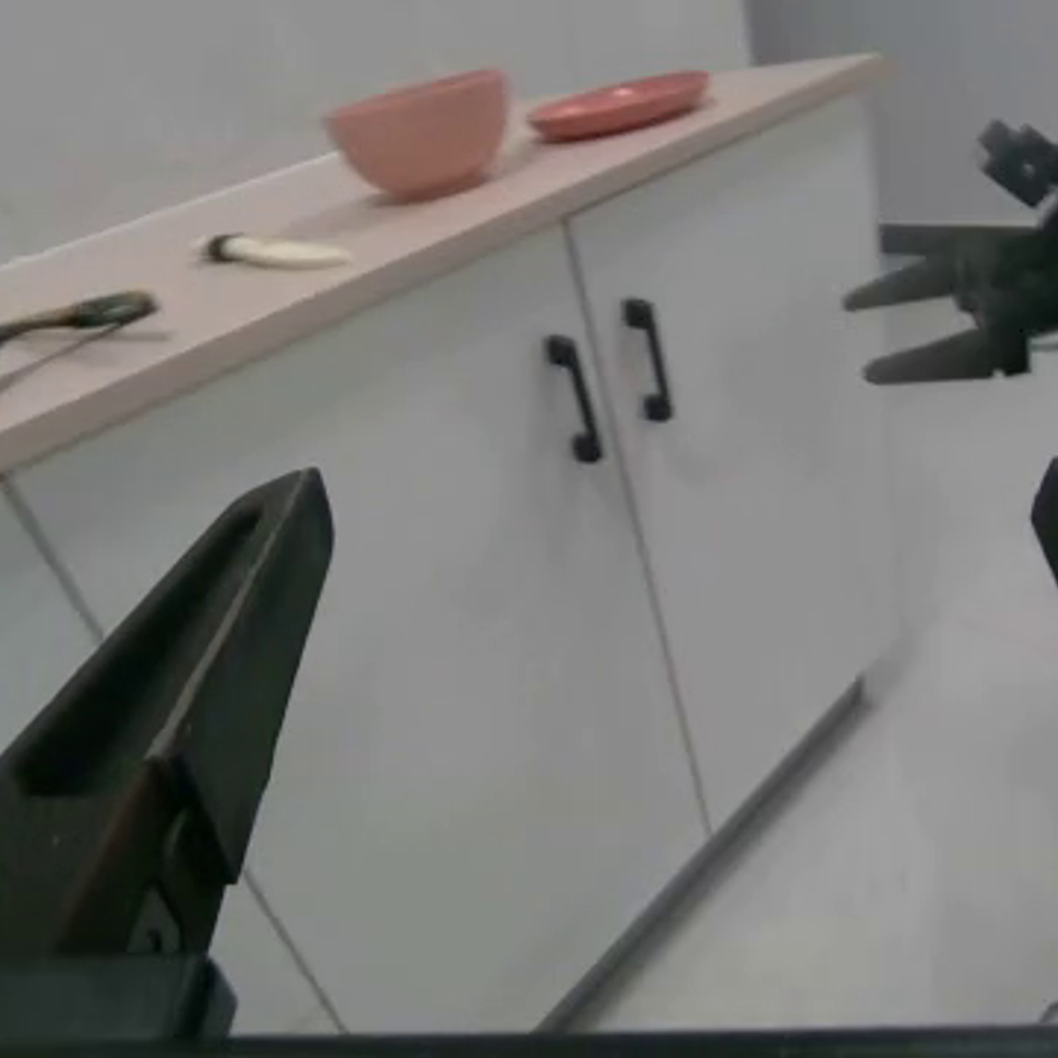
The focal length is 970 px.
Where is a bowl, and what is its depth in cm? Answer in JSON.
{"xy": [421, 133], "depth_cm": 71.2}
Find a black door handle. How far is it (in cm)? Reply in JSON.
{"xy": [636, 310], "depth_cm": 74.9}
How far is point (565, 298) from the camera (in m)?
0.73
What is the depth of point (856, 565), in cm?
116.3
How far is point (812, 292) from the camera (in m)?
0.96
